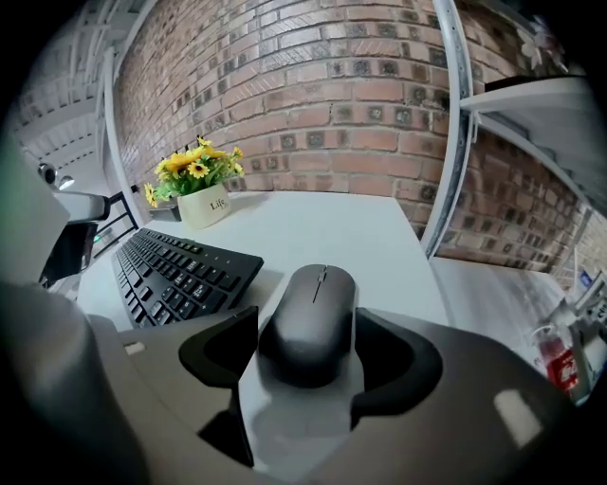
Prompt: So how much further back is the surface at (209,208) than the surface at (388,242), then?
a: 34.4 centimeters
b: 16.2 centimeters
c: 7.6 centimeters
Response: c: 7.6 centimeters

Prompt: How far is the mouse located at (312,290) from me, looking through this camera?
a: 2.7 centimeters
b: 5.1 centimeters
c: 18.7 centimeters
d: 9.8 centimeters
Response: d: 9.8 centimeters

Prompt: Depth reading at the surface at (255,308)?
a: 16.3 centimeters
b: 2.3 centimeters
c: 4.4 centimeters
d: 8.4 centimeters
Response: d: 8.4 centimeters

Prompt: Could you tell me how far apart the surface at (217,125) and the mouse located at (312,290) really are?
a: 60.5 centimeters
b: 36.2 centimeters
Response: a: 60.5 centimeters

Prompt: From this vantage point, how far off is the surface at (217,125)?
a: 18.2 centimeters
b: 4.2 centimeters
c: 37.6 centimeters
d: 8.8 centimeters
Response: c: 37.6 centimeters

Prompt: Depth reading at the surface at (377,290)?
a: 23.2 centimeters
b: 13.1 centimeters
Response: b: 13.1 centimeters

